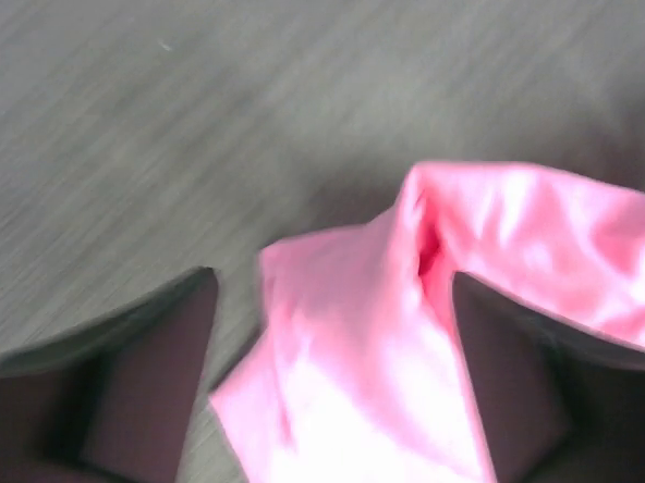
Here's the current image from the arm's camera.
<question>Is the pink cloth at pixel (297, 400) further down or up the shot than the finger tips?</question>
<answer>down</answer>
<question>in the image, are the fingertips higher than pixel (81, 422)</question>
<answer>yes</answer>
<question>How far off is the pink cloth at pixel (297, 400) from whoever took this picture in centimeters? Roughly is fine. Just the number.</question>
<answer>25</answer>
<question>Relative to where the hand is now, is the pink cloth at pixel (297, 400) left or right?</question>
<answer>left</answer>
